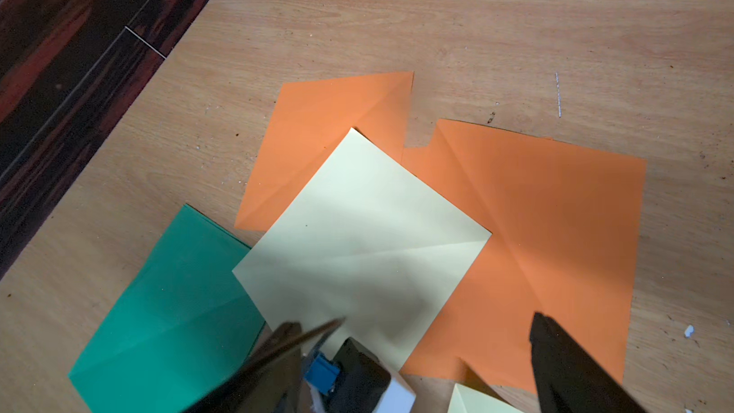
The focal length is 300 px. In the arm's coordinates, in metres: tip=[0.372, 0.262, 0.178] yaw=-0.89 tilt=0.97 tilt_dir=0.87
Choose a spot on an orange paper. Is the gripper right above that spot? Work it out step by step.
Orange paper: pixel (554, 196)
Going straight down, the gripper lands at: (464, 336)
Error right in the picture ≈ 0.085 m
Error up in the picture ≈ 0.101 m
Picture right, in the arm's axes = (cos(yaw), sin(yaw)) = (cos(-0.89), sin(-0.89)) = (0.629, -0.777)
Picture up, in the arm's axes = (-sin(yaw), cos(yaw)) = (0.777, 0.629)
Move = error right * picture right + error up * picture up = 0.085 * (0.629, -0.777) + 0.101 * (0.777, 0.629) = (0.132, -0.003) m
Goal = tip + move = (0.372, 0.262) + (0.132, -0.003) = (0.504, 0.259) m
Length of the move = sqrt(0.132^2 + (-0.003)^2) = 0.132 m
Lined up (within 0.02 m)? 0.132 >= 0.02, so no
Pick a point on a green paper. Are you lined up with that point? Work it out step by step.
Green paper: pixel (173, 339)
Going straight down, the gripper lands at: (464, 336)
Error right in the picture ≈ -0.294 m
Error up in the picture ≈ -0.007 m
Picture right, in the arm's axes = (cos(yaw), sin(yaw)) = (cos(-0.89), sin(-0.89)) = (0.629, -0.777)
Picture up, in the arm's axes = (-sin(yaw), cos(yaw)) = (0.777, 0.629)
Move = error right * picture right + error up * picture up = -0.294 * (0.629, -0.777) + (-0.007) * (0.777, 0.629) = (-0.190, 0.224) m
Goal = tip + move = (0.372, 0.262) + (-0.190, 0.224) = (0.182, 0.486) m
Length of the move = sqrt((-0.190)^2 + 0.224^2) = 0.294 m
Lined up (within 0.02 m)? 0.294 >= 0.02, so no
